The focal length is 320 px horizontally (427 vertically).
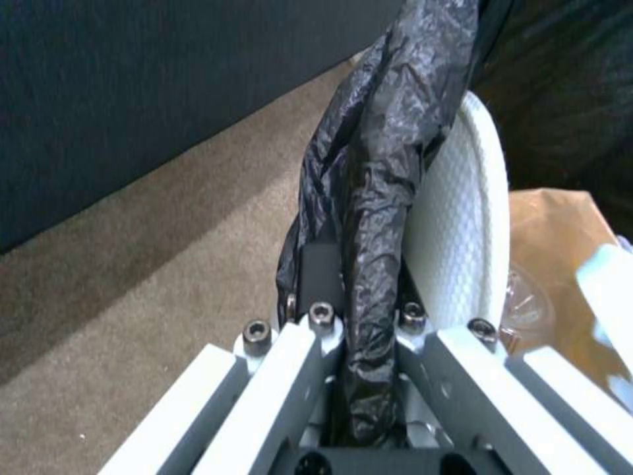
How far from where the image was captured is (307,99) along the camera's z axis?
0.737m

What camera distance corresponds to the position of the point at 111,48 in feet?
0.734

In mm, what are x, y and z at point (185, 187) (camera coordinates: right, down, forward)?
(-221, -61, 548)

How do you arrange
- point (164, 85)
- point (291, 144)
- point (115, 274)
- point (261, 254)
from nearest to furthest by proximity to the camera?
point (164, 85), point (115, 274), point (261, 254), point (291, 144)

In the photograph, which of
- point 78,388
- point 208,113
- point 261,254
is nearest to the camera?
point 208,113

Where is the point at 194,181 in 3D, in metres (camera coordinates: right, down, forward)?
(-0.210, -0.070, 0.558)

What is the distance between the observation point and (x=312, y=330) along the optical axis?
0.094 m

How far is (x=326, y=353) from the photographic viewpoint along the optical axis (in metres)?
0.091

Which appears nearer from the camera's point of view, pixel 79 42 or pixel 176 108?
pixel 79 42

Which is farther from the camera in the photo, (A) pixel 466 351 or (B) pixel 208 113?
(B) pixel 208 113

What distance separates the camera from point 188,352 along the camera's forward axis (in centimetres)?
44.7

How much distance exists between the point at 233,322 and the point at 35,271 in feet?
0.854

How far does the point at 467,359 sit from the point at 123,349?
459 mm

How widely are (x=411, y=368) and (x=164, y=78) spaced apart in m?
0.267

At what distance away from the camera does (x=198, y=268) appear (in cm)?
50.0

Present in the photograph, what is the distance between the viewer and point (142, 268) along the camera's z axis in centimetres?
47.1

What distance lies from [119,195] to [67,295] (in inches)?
5.30

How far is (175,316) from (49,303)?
5.97 inches

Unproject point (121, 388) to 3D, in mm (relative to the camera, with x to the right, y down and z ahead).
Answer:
(-244, 145, 404)

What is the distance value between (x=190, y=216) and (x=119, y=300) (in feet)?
0.465

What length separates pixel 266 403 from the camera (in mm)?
69

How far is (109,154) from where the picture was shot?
0.268 metres

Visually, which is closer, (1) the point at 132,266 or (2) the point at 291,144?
(1) the point at 132,266
